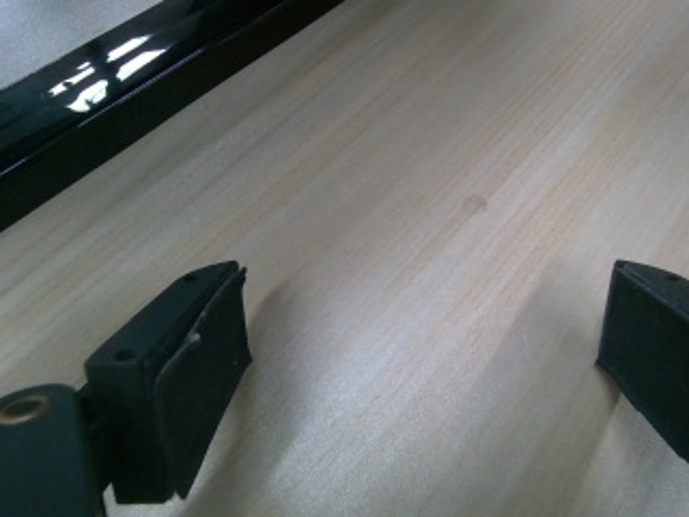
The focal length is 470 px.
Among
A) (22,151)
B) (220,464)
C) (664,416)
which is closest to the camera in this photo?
(664,416)

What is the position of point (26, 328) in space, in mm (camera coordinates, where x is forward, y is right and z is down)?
(110, -71, 16)

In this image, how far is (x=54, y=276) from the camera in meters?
0.116

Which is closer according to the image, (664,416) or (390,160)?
(664,416)

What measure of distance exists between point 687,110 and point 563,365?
0.311ft

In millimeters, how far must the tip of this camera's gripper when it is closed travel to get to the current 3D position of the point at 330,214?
30

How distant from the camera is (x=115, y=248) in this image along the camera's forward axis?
0.120 metres

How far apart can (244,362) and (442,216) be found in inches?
2.36

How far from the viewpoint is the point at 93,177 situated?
0.130 m

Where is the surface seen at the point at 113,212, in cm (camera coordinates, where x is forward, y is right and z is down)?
(12.5, -5.9, -1.2)

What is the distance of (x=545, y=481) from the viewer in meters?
0.088

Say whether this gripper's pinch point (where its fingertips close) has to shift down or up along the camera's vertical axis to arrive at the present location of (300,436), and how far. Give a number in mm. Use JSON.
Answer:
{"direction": "down", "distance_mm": 29}

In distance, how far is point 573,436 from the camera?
9.2 cm

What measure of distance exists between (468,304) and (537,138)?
0.058m

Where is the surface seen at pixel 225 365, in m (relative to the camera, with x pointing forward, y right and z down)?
(0.082, -0.020, 0.018)

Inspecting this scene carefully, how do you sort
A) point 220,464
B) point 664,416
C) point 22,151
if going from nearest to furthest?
point 664,416 → point 220,464 → point 22,151

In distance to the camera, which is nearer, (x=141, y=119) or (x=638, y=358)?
(x=638, y=358)

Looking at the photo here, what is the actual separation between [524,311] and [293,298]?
0.054 meters

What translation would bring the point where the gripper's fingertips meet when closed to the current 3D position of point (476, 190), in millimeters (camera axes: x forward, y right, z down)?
(10, 17, -26)

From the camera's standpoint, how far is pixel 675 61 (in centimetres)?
14.4

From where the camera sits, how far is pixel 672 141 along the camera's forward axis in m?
0.128

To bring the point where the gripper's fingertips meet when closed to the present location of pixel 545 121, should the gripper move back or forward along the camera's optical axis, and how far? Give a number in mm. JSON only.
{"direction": "forward", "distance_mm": 21}

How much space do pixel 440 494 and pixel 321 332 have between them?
41 millimetres

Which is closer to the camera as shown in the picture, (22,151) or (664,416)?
(664,416)

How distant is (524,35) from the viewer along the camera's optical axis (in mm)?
153

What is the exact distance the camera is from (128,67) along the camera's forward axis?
132mm

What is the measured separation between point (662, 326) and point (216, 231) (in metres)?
0.098
